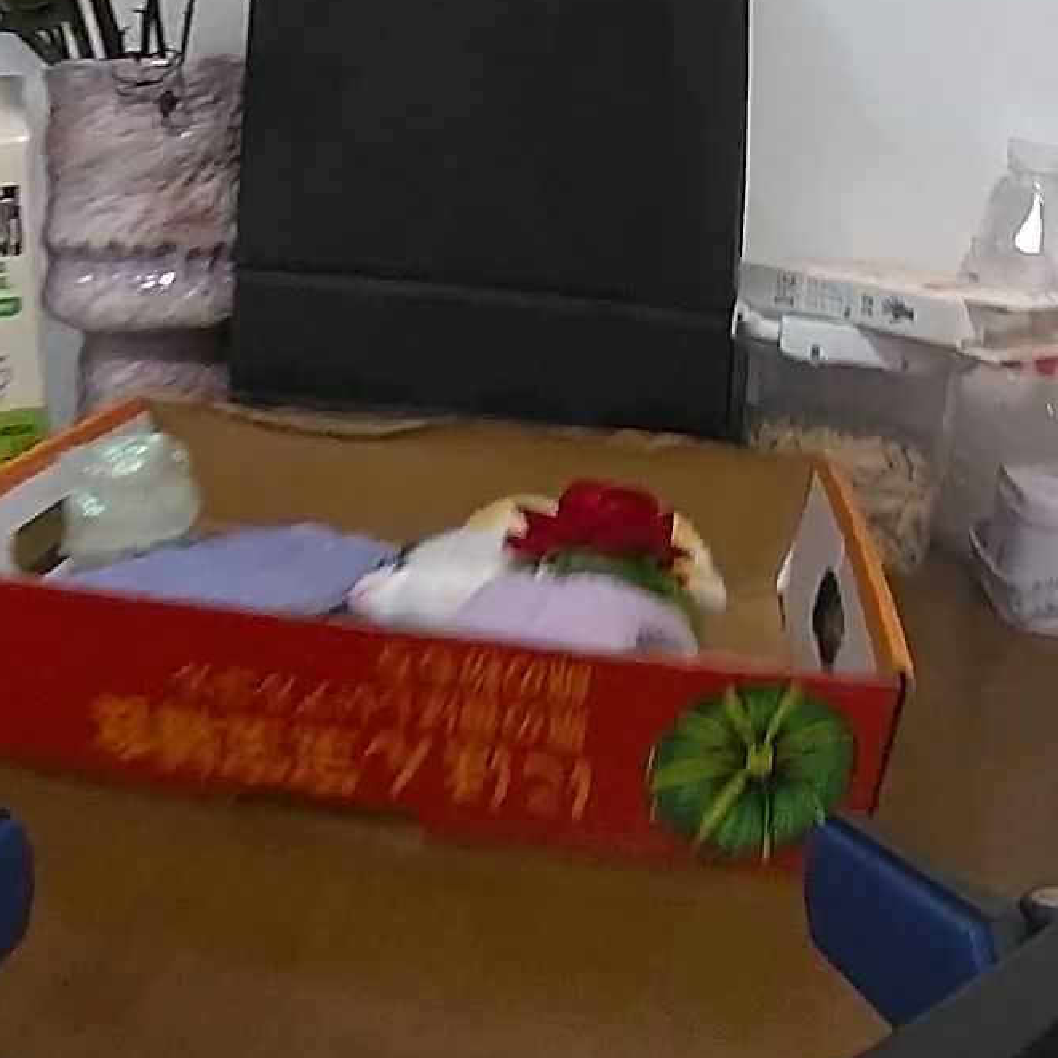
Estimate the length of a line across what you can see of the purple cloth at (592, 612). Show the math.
Physical size ≈ 7.3 cm
Opposite edges: (458, 610), (685, 615)
Size in pixels = sqrt((685 - 458)^2 + (615 - 610)^2) = 227 px
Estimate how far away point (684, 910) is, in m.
0.327
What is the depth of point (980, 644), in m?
0.498
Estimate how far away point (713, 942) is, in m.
0.313
